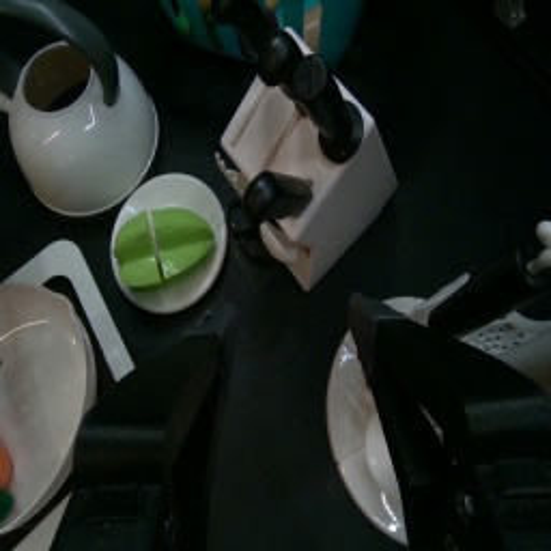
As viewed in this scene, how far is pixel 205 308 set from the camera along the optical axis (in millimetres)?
319

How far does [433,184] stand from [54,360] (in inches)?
15.02

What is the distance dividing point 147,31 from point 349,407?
1.337 ft

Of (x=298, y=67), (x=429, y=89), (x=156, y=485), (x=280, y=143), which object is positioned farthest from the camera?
(x=429, y=89)

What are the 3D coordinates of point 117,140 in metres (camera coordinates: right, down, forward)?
(-0.155, -0.097, 0.326)

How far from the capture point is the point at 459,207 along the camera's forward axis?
33.0cm

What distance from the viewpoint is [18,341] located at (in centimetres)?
30.8

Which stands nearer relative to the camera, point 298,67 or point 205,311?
point 298,67

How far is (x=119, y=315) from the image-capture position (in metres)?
0.323

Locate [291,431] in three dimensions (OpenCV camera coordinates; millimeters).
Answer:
(12, 100, 286)

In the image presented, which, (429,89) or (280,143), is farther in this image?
(429,89)

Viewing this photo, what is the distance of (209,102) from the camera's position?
384 mm

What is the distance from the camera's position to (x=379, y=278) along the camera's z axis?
1.038 feet

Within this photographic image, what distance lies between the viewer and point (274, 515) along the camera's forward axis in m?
0.269

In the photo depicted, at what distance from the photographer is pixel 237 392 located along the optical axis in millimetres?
297

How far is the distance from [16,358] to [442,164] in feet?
1.417

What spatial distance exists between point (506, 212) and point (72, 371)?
42.0 centimetres

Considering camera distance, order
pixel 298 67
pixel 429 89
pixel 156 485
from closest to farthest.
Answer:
pixel 156 485, pixel 298 67, pixel 429 89

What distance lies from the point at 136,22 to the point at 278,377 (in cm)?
37.8

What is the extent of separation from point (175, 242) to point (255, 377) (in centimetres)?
11.5

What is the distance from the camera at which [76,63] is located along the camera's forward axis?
0.363 meters

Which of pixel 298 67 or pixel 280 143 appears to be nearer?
pixel 298 67

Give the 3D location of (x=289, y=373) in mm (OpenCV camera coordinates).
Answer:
(11, 66, 299)
